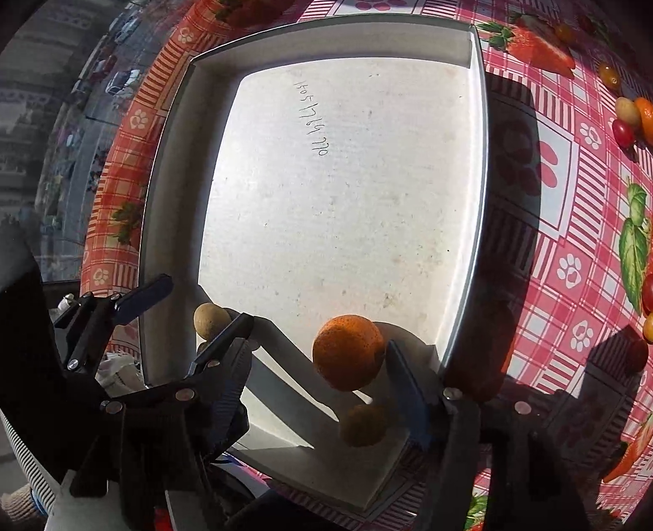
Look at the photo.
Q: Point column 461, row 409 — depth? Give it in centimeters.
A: 6.5 cm
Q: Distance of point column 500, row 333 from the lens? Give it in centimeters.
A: 11.4 cm
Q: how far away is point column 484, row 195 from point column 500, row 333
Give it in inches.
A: 3.0 in
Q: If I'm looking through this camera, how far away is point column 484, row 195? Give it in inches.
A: 3.4 in
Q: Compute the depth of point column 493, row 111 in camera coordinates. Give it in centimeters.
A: 10.9 cm
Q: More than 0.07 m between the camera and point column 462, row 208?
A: Yes
